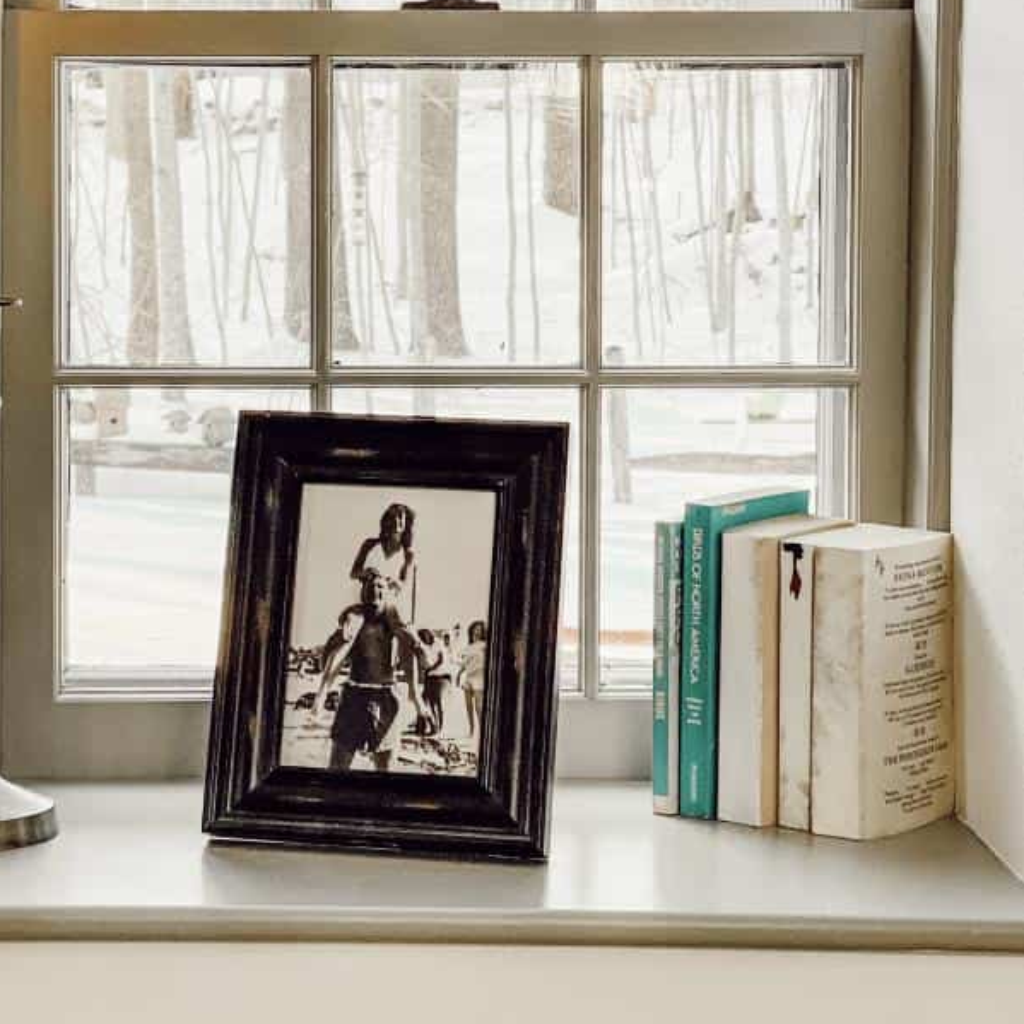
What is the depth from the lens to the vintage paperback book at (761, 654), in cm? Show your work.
Edge pixels: (795, 516), (722, 823)
True size parallel to the image plane ≈ 26.9 cm
Size in the image = √((795 − 722)² + (823 − 516)²) = 316 px
Focal length ≈ 1940 px
Distance from the camera = focal length × true size ÷ size in the image = 1940 × 26.9 ÷ 316 = 165.1 cm
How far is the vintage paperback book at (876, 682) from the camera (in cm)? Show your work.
Edge pixels: (874, 524), (886, 839)
True size parallel to the image plane ≈ 26.5 cm
Size in the image = √((886 − 874)² + (839 − 524)²) = 315 px
Distance from the camera = focal length × true size ÷ size in the image = 1940 × 26.5 ÷ 315 = 163.2 cm
